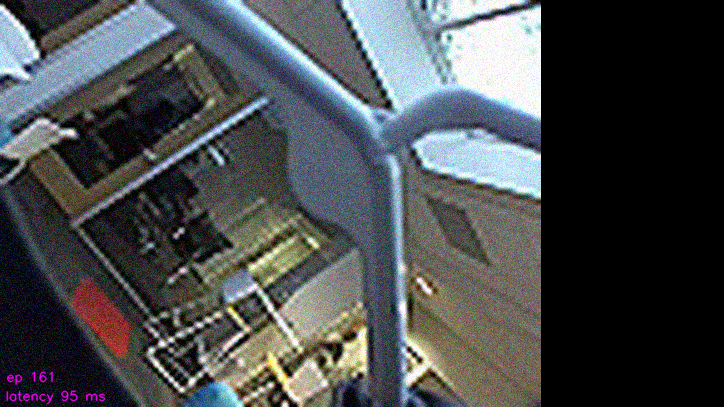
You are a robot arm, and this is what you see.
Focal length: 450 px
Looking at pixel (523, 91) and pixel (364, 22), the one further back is pixel (364, 22).
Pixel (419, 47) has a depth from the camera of 3.74 m.
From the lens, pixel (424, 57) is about 3.74 m away.
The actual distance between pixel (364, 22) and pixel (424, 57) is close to 0.59 m.
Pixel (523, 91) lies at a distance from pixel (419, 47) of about 1.03 m.
